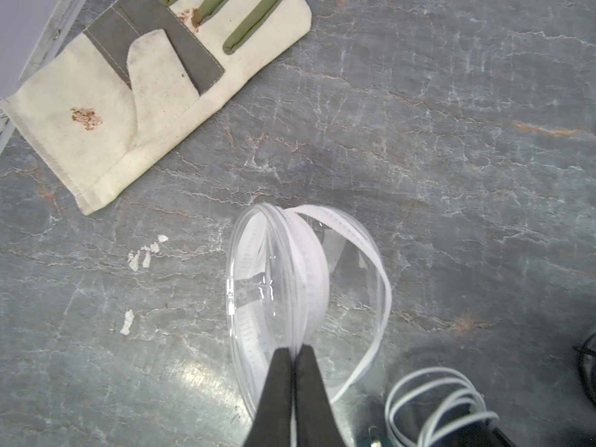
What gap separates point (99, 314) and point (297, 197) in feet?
0.612

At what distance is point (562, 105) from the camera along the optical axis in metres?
0.233

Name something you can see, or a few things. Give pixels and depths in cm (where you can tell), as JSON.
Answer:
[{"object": "glove", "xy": [119, 116], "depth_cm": 20.8}, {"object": "clear case", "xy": [274, 278]}]

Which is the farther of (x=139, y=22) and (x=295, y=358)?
(x=139, y=22)

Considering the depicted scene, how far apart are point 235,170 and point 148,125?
0.271 feet

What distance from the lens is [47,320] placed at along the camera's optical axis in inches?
7.72

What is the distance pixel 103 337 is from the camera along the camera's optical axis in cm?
19.7

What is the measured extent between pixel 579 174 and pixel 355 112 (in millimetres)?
198

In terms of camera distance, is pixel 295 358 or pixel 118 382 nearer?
pixel 295 358

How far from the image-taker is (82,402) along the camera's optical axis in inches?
7.57

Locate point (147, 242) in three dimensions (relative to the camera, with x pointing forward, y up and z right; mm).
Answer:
(205, -15, -127)

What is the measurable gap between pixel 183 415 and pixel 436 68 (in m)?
0.349

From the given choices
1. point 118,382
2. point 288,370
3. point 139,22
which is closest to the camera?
point 288,370

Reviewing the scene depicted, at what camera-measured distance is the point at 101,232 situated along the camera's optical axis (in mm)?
204

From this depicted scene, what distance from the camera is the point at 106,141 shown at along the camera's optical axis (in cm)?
20.5

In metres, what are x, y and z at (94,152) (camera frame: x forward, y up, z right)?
(0.204, 0.056, -0.172)

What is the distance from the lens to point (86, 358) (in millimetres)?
195

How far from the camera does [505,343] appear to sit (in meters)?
0.211
